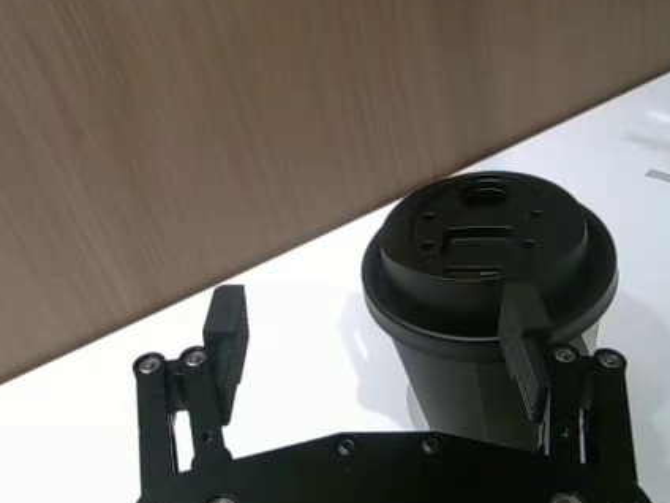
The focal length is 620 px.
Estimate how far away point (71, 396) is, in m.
0.342
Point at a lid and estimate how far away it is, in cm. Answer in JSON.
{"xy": [468, 234], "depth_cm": 21.1}
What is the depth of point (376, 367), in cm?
31.1
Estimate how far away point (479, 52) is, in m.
0.427
